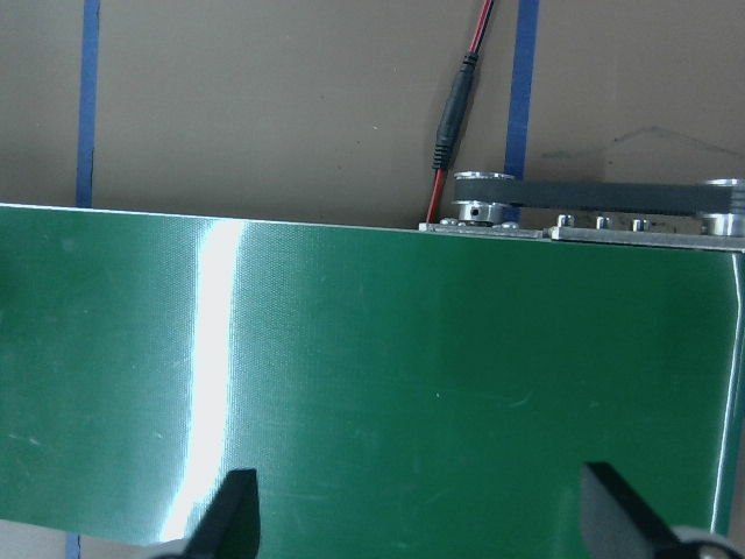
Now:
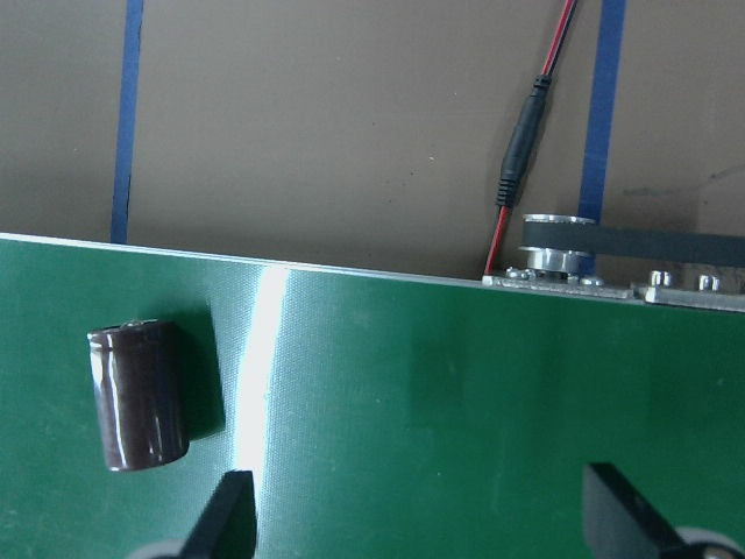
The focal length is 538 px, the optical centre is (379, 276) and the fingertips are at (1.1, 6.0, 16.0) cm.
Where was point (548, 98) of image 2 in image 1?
[476, 73]
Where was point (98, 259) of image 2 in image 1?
[57, 219]
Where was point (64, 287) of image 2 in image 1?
[28, 246]
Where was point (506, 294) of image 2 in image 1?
[437, 237]
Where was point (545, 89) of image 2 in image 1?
[473, 65]
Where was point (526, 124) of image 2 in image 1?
[457, 96]
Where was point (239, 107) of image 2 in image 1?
[196, 83]
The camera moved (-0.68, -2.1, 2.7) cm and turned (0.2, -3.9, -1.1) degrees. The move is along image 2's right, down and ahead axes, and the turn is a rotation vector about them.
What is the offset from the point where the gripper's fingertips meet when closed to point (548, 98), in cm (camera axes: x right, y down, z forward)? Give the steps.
In image 1: (476, 73)
Lens distortion: small
Corrected for the turn = (476, 73) rotated by (-0.2, 3.9, 1.1) degrees = (518, 74)
Shift in x = 518 - 548 = -30 px
Pixels from centre = 518 - 379 = 139 px
Depth = (focal length * move right - pixels from centre * move ahead) / shift = (538 * (-0.68) - 139 * 2.7) / (-30) = (-365.84 - 375.3) / (-30) = -741.14 / (-30) = 24.7 cm
Right of the camera = (x - centre x) * depth / focal length = (548 - 379) * 24.7 / 538 = 7.8 cm
Down from the camera = (y - centre y) * depth / focal length = (98 - 276) * 24.7 / 538 = -8.2 cm
Offset = (right, down, depth) - fingertips = (7.8, -8.2, 24.7) - (1.1, 6.0, 16.0) = (6.7, -14.2, 8.7) cm
Between the fingers? no
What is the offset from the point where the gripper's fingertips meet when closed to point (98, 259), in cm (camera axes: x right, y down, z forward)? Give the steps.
In image 1: (57, 219)
Lens distortion: small
Corrected for the turn = (57, 219) rotated by (-0.2, 3.9, 1.1) degrees = (106, 217)
Shift in y = 217 - 259 = -42 px
Pixels from centre = 217 - 276 = -59 px
Depth = (focal length * move down - pixels from centre * move ahead) / shift = (538 * (-2.1) - (-59) * 2.7) / (-42) = (-1129.8 - (-159.3)) / (-42) = -970.5 / (-42) = 23.1 cm
Right of the camera = (x - centre x) * depth / focal length = (98 - 379) * 23.1 / 538 = -12.1 cm
Down from the camera = (y - centre y) * depth / focal length = (259 - 276) * 23.1 / 538 = -0.7 cm
Offset = (right, down, depth) - fingertips = (-12.1, -0.7, 23.1) - (1.1, 6.0, 16.0) = (-13.2, -6.7, 7.1) cm
Between the fingers? no
